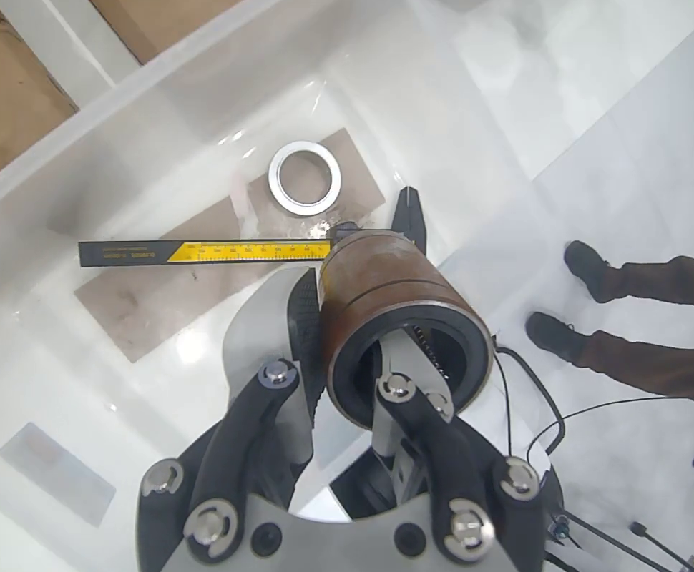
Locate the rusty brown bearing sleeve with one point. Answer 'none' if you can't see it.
[398, 310]

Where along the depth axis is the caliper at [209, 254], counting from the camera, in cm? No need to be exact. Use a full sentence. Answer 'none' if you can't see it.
Measured from the camera, the caliper at [209, 254] is 22 cm away.

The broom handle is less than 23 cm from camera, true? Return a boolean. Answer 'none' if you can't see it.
none

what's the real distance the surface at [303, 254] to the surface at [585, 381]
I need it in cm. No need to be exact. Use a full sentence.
The vector from the surface at [303, 254] to the surface at [585, 381] has a length of 143 cm.

